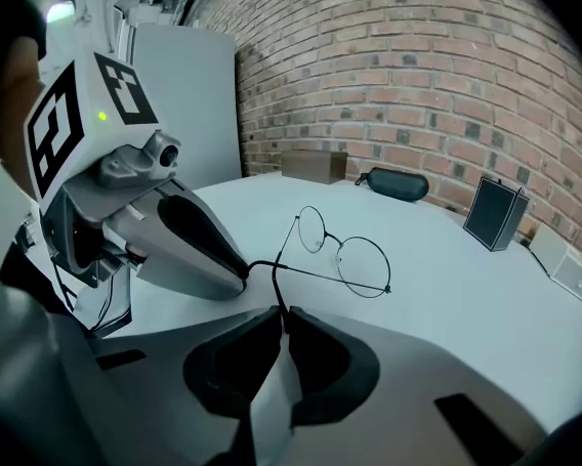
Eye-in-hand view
Which is farther away in this picture, the surface at x=227, y=252 or the surface at x=254, y=115? Answer in a sentence.

The surface at x=254, y=115 is further away.

What depth would a depth sensor at the camera report for the surface at x=181, y=290? Tell me briefly.

Somewhere near 91 millimetres.

Can you tell me which is farther away, the surface at x=274, y=265 or the surface at x=380, y=187? Answer in a sentence.

I'd go with the surface at x=380, y=187.

Work out how far the surface at x=254, y=115 is from the surface at x=181, y=290. Tell me briefly.

882 millimetres

Distance between the surface at x=227, y=252 and the surface at x=365, y=302 please
Tell me briefly.

Best guess: 136 millimetres.

The surface at x=365, y=302 — depth? Answer in a sentence.

It's about 131 millimetres away.

Compute the depth of the surface at x=354, y=286 in camera coordinates. Tell me briefly.

Around 149 millimetres.

Determine the distance from the surface at x=274, y=265 to the surface at x=380, y=187. Answer in a sentence.

I get 367 millimetres.

